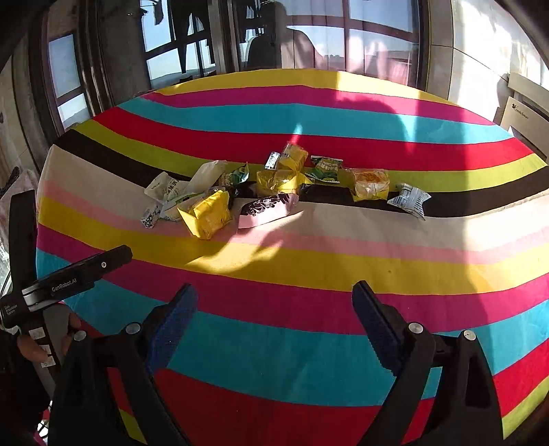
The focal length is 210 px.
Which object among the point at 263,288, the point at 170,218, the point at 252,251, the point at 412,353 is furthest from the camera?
the point at 170,218

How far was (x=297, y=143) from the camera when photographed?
13.90 inches

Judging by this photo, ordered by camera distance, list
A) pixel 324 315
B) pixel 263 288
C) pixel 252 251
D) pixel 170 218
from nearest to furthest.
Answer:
pixel 324 315 < pixel 263 288 < pixel 252 251 < pixel 170 218

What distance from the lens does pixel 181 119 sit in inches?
14.40

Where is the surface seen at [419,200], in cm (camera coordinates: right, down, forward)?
(20.0, -3.8, 24.4)

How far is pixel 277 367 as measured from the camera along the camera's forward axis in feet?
0.490

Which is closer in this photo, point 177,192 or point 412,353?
point 412,353

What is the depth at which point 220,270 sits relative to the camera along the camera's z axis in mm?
222

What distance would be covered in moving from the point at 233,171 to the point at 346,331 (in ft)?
0.986

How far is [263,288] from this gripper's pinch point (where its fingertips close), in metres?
0.080

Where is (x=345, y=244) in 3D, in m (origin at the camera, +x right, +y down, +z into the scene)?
(0.081, 0.019, 0.238)

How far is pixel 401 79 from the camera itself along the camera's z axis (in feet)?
1.550

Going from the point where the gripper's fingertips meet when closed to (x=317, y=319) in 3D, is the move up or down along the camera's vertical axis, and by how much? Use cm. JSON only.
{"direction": "down", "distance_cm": 4.7}

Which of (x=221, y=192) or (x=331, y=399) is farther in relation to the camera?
(x=221, y=192)

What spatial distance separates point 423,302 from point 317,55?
718 millimetres

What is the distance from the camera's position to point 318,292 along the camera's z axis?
19.8 centimetres

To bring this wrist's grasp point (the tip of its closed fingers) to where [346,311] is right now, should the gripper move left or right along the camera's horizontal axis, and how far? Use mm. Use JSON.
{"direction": "right", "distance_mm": 65}

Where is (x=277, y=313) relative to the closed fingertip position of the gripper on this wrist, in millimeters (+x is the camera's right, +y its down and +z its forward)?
(1, 43, 56)

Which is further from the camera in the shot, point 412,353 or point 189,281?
point 189,281

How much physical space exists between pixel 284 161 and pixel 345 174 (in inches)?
3.83

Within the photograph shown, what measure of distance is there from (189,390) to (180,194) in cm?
26.1

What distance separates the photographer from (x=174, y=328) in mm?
76

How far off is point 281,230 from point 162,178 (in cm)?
22.3

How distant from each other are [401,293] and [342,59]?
2.292 ft

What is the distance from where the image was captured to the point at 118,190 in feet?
0.883

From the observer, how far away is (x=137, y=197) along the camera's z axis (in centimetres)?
29.1

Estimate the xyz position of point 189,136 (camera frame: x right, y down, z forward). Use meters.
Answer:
(-0.169, -0.180, 0.361)
